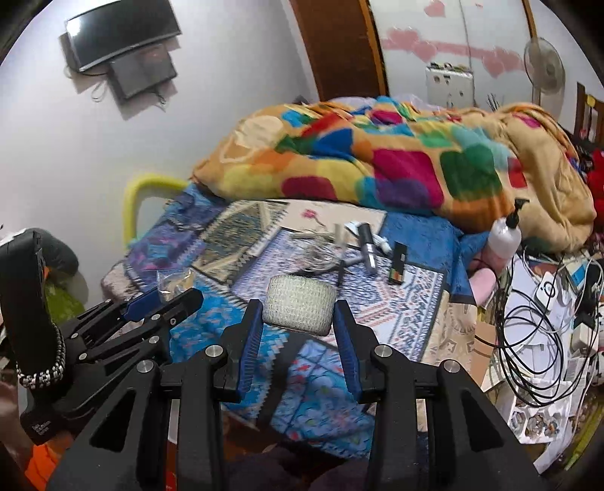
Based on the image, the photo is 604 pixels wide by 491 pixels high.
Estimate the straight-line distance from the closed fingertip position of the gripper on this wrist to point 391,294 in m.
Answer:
0.234

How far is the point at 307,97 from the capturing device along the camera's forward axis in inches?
95.10

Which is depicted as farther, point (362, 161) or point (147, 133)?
point (147, 133)

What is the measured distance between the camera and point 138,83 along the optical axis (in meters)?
0.792

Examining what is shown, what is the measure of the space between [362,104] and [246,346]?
120.7 cm

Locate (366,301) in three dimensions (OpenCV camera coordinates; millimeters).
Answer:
(103, 74, 321)

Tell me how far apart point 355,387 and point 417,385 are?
21 mm

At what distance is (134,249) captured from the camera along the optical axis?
555 millimetres

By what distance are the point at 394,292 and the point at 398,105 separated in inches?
33.99

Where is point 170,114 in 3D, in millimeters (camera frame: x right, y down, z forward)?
(-774, -841, 1118)

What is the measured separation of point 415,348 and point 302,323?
0.231 metres

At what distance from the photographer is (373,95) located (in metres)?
2.101

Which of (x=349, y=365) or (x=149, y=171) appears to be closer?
(x=349, y=365)

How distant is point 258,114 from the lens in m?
0.800

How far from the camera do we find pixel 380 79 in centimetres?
151.5

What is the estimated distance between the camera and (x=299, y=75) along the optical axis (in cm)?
217.8

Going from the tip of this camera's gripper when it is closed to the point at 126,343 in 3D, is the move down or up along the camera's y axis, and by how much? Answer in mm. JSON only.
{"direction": "down", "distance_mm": 18}

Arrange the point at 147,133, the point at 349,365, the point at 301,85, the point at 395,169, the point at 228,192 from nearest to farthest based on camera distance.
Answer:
the point at 349,365
the point at 395,169
the point at 228,192
the point at 147,133
the point at 301,85

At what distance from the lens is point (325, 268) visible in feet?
1.240

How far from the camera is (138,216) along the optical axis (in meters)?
1.101

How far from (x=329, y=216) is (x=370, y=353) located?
0.401 metres

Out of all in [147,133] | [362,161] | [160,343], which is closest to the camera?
[160,343]

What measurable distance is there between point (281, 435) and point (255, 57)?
241.5 centimetres

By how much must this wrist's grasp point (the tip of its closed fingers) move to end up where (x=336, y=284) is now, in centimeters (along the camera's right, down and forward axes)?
(6.4, 1.6, 22.6)

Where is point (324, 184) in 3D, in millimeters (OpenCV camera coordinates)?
(70, -155, 530)

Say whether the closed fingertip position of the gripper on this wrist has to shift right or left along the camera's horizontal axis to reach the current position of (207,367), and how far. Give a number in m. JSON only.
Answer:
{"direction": "left", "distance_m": 0.030}

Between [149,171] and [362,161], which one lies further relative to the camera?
[149,171]
